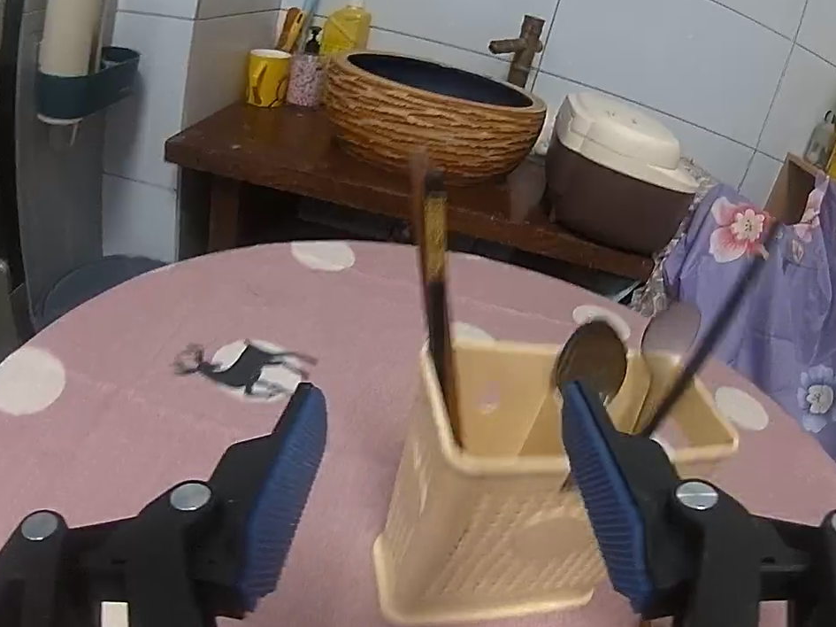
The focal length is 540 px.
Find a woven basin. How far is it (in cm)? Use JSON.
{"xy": [387, 104], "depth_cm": 76.5}
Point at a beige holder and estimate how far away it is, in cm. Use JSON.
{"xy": [485, 535], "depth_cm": 20.2}
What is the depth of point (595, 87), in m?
1.145
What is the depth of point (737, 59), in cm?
108.9
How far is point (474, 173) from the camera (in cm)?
84.3
